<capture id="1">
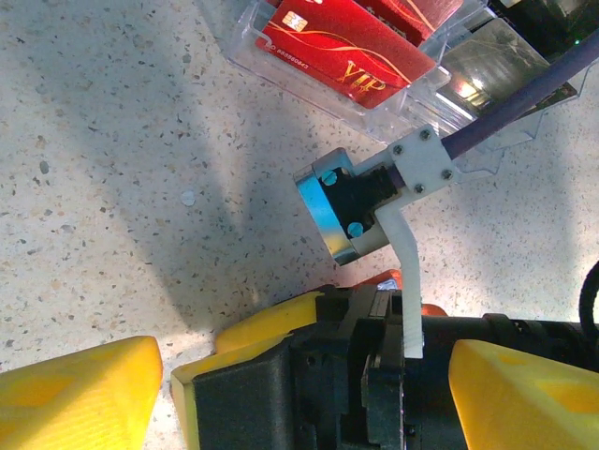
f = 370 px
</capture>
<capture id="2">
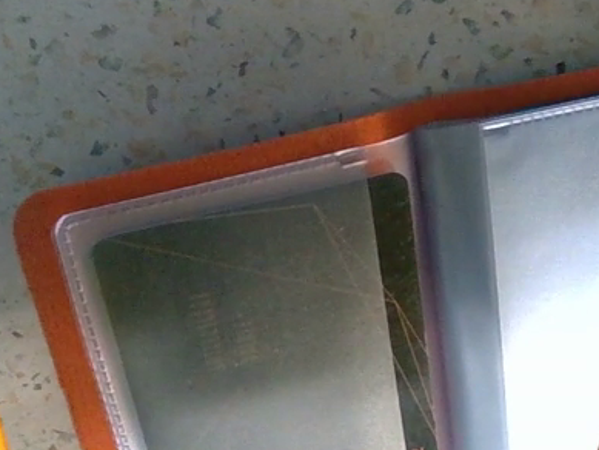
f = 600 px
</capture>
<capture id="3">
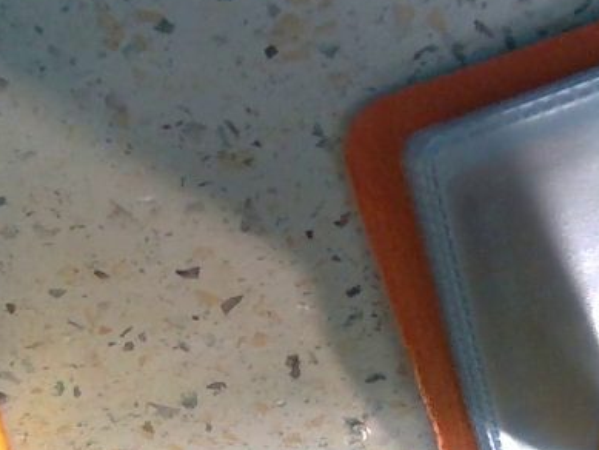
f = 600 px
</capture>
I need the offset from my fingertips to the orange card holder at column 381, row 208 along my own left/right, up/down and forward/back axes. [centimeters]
right by 1.1, up by 3.8 and forward by 0.5
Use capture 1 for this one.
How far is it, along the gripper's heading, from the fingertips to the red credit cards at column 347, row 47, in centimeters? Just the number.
14.7
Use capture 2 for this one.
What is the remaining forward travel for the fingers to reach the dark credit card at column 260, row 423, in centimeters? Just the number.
1.4
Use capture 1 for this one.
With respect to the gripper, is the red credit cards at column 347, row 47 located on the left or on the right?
right
